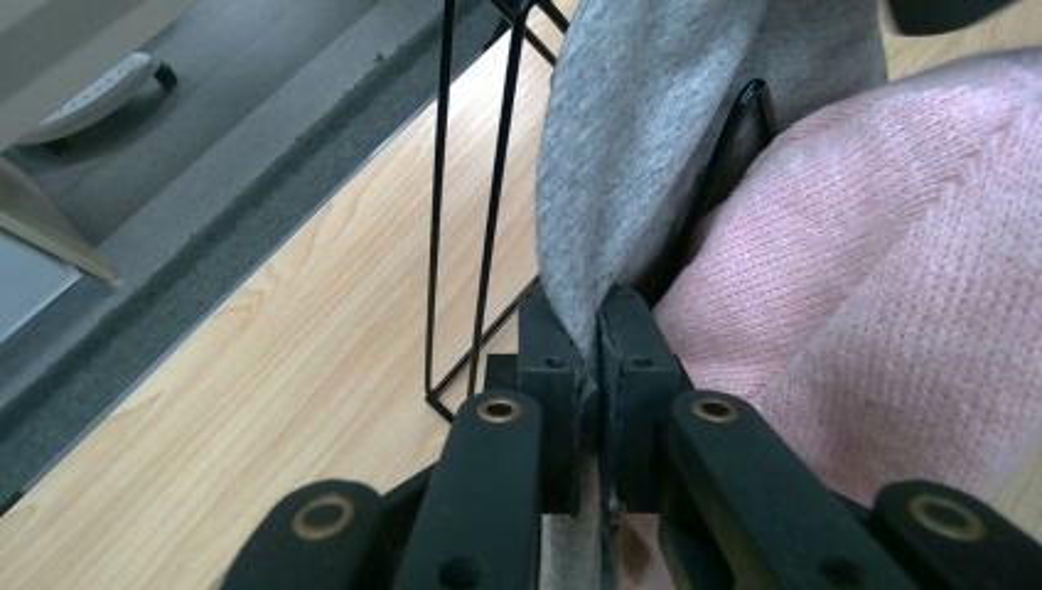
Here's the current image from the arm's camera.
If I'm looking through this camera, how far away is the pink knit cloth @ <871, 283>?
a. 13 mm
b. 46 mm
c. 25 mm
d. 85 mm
d
